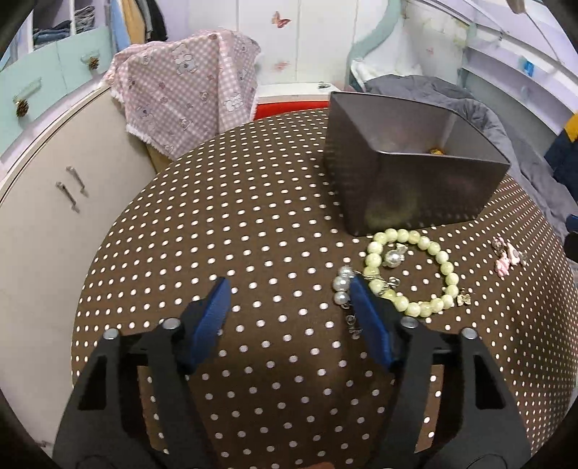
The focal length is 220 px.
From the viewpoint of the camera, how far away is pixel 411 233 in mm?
142

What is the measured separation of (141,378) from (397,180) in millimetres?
183

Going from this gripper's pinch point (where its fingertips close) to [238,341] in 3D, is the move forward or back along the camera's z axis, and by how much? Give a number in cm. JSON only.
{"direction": "back", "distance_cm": 2.8}

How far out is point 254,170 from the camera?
0.191 metres

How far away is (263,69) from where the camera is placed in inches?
49.16

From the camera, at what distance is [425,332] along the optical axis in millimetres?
64

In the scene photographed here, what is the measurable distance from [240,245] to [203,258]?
25 mm

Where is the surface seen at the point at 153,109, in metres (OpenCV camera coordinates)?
(-0.559, -0.465, 0.697)

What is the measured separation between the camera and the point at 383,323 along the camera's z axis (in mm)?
73

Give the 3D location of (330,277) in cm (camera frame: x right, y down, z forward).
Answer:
(2.4, 3.2, 12.8)

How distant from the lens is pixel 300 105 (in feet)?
3.889

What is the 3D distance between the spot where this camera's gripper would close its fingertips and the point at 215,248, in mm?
53

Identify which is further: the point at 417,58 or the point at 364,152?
the point at 417,58

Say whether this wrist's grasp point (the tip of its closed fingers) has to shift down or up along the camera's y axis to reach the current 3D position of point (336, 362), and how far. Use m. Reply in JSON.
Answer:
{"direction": "down", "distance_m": 0.036}

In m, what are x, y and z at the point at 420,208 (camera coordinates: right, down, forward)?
(0.088, -0.010, 0.132)

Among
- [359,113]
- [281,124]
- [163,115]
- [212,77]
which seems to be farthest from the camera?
[163,115]

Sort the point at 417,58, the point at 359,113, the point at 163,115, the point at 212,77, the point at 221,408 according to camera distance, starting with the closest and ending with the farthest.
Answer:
the point at 221,408 < the point at 359,113 < the point at 212,77 < the point at 163,115 < the point at 417,58

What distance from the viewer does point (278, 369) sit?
0.309 ft

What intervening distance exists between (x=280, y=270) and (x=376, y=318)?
0.223 feet

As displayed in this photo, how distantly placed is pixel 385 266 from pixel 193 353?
11.9 centimetres

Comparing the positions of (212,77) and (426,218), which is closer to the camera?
(426,218)

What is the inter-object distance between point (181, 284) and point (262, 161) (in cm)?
13.0

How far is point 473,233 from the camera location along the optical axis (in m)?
0.148

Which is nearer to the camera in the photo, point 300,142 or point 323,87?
point 300,142

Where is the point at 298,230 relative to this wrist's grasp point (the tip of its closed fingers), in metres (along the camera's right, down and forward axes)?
(0.006, -0.030, 0.020)

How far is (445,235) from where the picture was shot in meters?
0.147

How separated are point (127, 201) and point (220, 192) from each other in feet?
2.690
